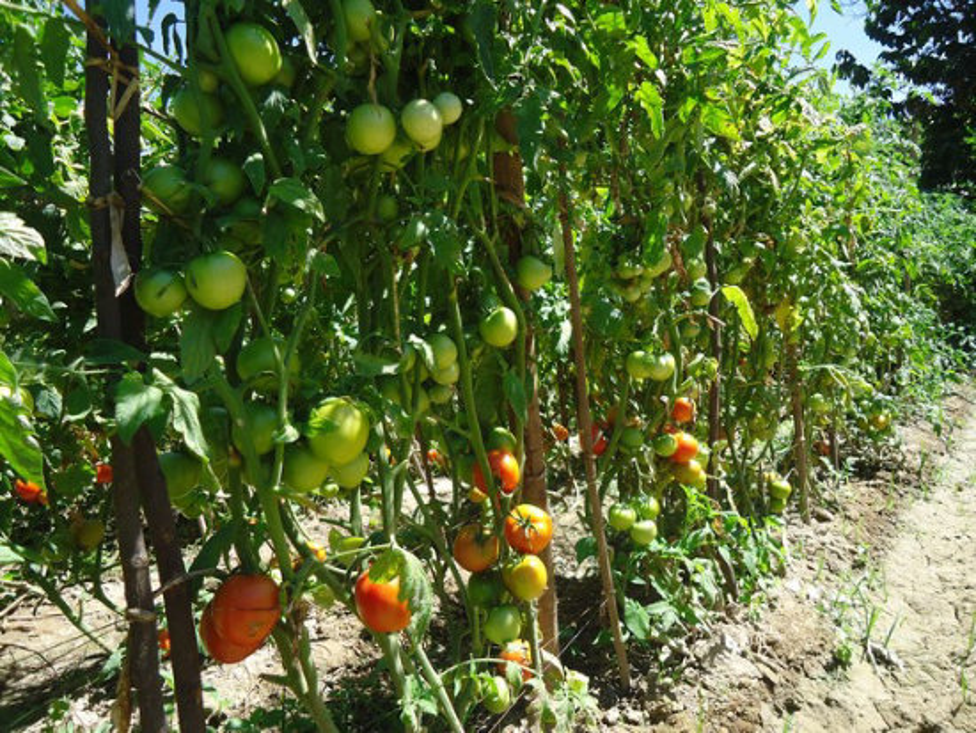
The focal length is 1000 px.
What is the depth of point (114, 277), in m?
0.901
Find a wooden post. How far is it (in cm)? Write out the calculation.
Location: (123, 455)
Endpoints: (91, 34), (149, 732)
Size in the image = √((149 − 91)² + (732 − 34)²) = 700 px
Real size ≈ 64.5 cm
Distance = focal length × real size / size in the image = 1000 × 64.5 / 700 = 92.1 cm
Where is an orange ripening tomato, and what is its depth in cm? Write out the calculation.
Location: (245, 609)
Endpoints: (229, 641), (263, 575)
Size in the image = √((263 − 229)² + (641 − 575)²) = 74 px
Real size ≈ 7.4 cm
Distance = focal length × real size / size in the image = 1000 × 7.4 / 74 = 100.0 cm
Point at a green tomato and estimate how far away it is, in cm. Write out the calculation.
Location: (338, 430)
Endpoints: (338, 398), (338, 465)
Size in the image = 465 − 398 = 67 px
Real size ≈ 6.6 cm
Distance = focal length × real size / size in the image = 1000 × 6.6 / 67 = 98.5 cm
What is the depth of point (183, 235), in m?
0.956
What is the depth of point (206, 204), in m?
0.948
